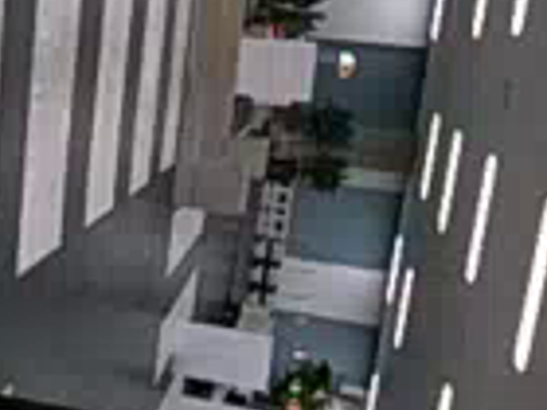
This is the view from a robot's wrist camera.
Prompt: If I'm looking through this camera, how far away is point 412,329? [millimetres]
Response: 11849

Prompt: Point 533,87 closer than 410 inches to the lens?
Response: Yes

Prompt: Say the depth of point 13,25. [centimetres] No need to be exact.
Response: 281

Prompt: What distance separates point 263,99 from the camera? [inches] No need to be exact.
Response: 355

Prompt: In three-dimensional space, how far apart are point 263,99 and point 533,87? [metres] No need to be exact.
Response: 2.58

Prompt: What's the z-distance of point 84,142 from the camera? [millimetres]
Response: 3893

